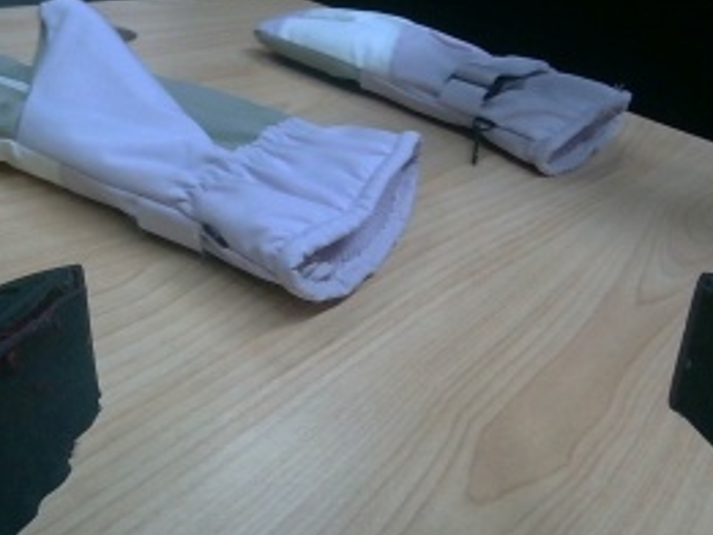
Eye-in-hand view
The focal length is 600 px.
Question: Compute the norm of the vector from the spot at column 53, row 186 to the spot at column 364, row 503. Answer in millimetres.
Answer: 184

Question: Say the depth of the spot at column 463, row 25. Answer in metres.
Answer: 0.56

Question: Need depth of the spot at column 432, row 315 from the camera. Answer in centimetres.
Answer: 21

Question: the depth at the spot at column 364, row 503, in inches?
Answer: 6

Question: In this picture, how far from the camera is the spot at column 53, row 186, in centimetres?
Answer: 24

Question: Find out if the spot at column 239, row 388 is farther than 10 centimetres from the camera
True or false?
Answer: true

